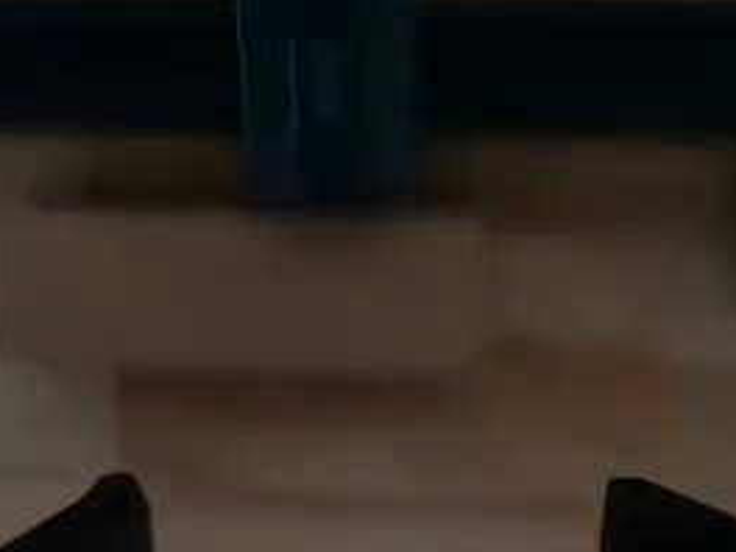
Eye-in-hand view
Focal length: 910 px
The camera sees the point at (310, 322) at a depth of 0.140 m.
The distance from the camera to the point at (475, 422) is 0.158 m.
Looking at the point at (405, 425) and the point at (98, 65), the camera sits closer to the point at (98, 65).
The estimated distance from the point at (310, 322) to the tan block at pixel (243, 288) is 0.011 m.
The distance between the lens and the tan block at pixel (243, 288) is 0.138 m.
